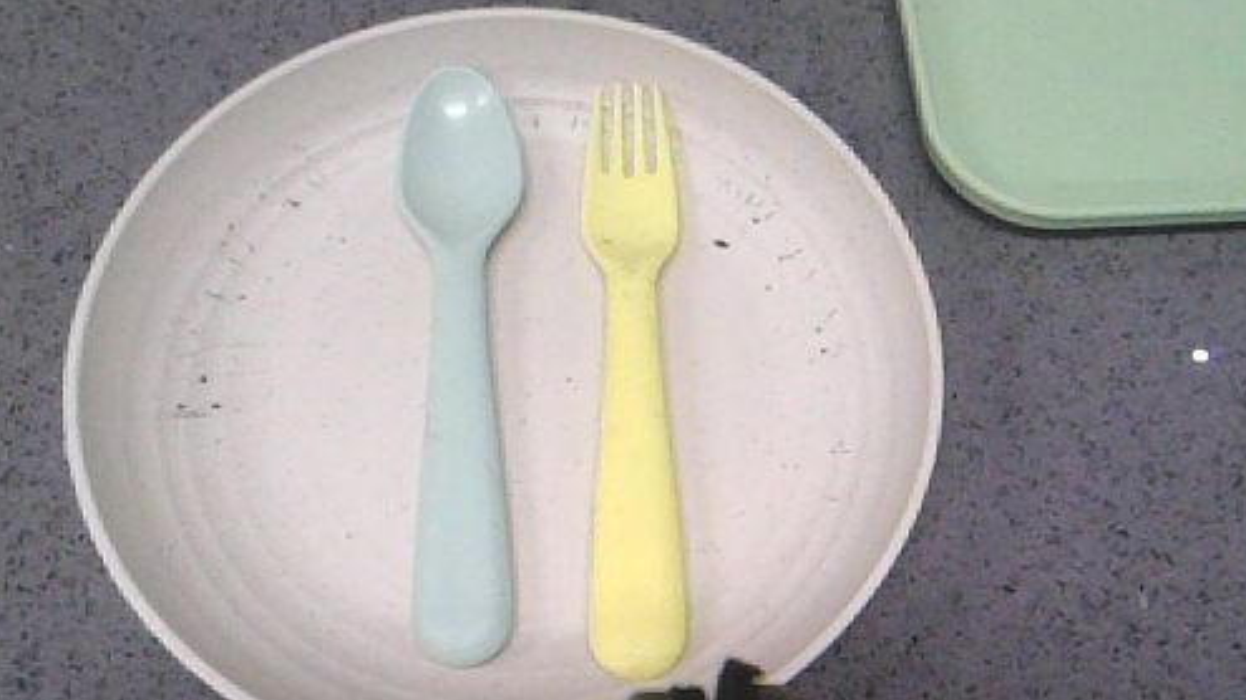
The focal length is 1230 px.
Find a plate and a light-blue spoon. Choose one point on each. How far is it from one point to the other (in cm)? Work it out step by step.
Plate: pixel (242, 406), depth ≈ 30.3 cm
Light-blue spoon: pixel (461, 172), depth ≈ 32.4 cm
Offset across the image ≈ 8.0 cm
Depth offset = 32.4 - 30.3 = 2.1 cm
Total distance = √(offset across the image² + depth offset²) = √(8.0² + 2.1²) = 8.3 cm
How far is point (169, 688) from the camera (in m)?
0.278
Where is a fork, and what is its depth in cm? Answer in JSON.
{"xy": [630, 187], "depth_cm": 32.8}
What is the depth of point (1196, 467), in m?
0.316
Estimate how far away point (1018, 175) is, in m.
0.344
